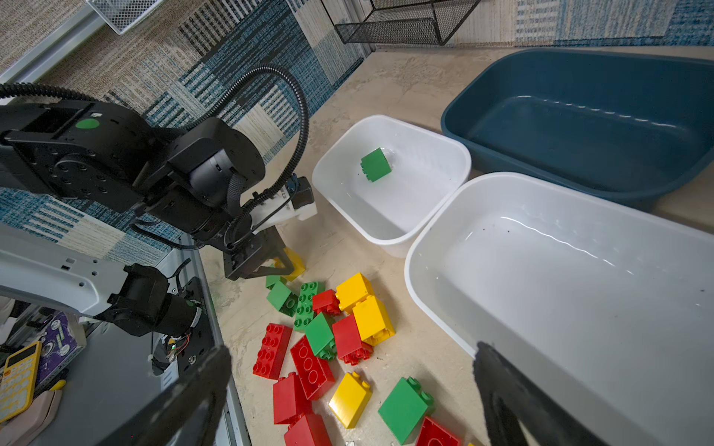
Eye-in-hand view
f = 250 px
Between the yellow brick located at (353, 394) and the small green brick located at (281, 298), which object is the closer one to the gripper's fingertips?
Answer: yellow brick
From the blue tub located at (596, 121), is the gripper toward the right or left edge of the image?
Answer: left
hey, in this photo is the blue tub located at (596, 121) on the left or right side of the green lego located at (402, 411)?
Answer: right
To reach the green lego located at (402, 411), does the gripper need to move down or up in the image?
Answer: down
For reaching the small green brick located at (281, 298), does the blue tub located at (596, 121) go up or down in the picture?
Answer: down
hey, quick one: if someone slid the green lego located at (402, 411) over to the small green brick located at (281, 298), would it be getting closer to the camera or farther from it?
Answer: farther
